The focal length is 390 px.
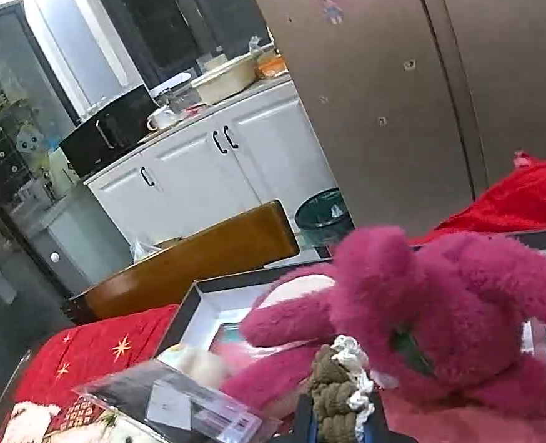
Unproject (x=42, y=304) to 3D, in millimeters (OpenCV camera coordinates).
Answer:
(-1202, 344, 1690)

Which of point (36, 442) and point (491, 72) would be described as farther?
point (491, 72)

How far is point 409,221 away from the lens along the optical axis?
1.15m

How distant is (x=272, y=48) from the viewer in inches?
62.03

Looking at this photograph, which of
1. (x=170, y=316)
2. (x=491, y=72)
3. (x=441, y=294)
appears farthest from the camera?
(x=491, y=72)

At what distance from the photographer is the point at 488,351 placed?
13.6 cm

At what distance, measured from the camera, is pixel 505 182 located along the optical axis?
277 millimetres

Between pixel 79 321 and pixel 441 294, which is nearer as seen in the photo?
pixel 441 294

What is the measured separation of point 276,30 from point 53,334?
1.71 metres

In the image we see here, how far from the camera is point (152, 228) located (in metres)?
2.01

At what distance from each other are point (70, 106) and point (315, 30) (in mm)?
1783

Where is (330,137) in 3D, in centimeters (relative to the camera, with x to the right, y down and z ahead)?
(15.5, -24.3, 107.7)

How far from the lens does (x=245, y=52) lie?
1805 mm

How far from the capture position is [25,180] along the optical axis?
1.81 meters

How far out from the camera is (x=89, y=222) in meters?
2.12

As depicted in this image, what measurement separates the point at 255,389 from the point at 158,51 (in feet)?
7.13

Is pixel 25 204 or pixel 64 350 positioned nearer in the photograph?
pixel 64 350

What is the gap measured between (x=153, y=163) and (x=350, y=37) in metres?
1.16

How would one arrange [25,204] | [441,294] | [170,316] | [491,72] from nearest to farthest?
[441,294], [170,316], [491,72], [25,204]

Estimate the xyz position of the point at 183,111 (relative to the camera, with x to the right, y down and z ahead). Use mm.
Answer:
(-428, -528, 1747)

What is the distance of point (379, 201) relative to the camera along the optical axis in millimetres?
1148

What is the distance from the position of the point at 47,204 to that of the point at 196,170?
3.423 ft

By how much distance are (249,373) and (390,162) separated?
0.96 meters
